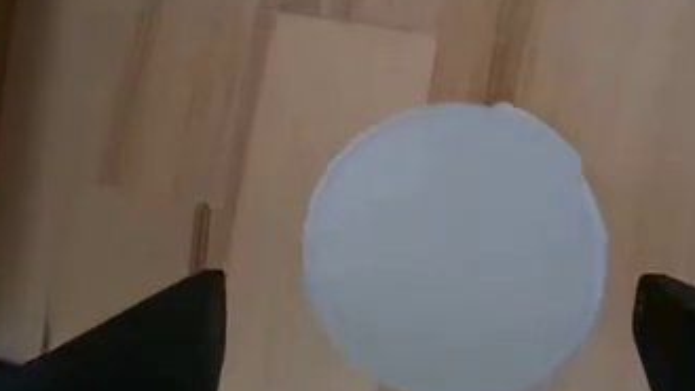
how much do we translate the arm in the plane perpendicular to the gripper's axis to target the white round cap at (457, 250)
Use inches. -> 0.0 to the right / 0.5 up
